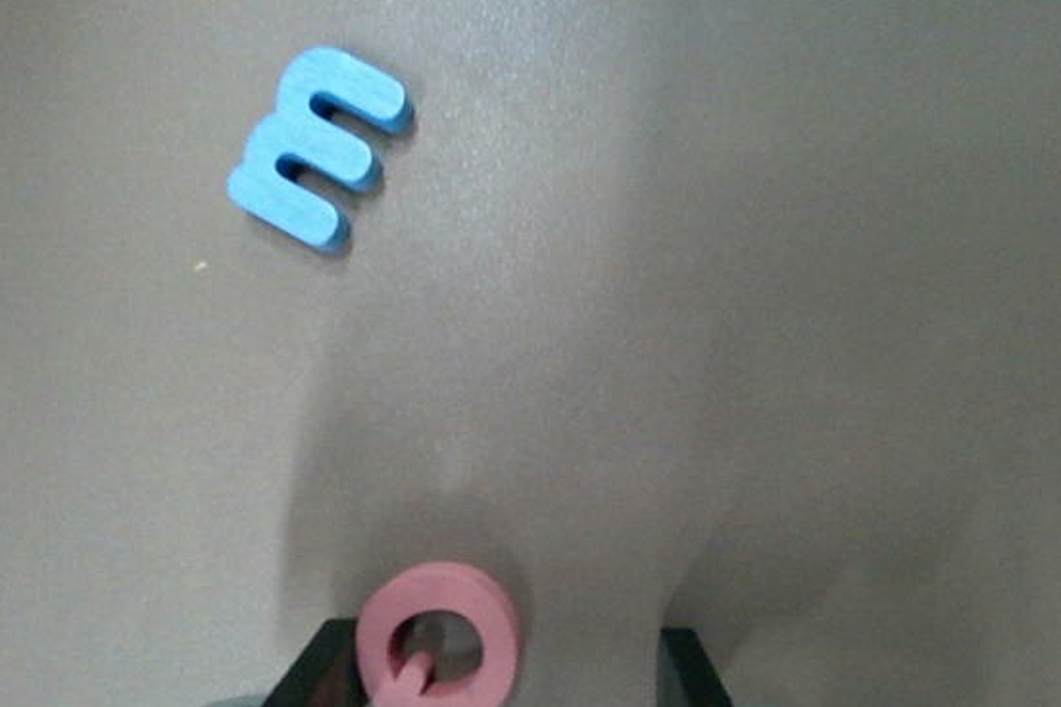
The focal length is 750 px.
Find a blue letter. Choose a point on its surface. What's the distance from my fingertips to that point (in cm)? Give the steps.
Where the fingertips would meet: at (509, 675), depth: about 16.4 cm
Blue letter: at (320, 145), depth: about 14.3 cm
Forward = object depth - fingertip depth = 14.3 - 16.4 = -2.1 cm
Right of the fingertips: about -3.5 cm
Down from the fingertips: about -11.0 cm
Straight-line distance = sqrt(forward^2 + right^2 + down^2) = sqrt((-2.1)^2 + (-3.5)^2 + (-11.0)^2) = 11.7 cm
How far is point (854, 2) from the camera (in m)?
0.147
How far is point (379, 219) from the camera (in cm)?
15.1
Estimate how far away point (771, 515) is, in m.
0.149
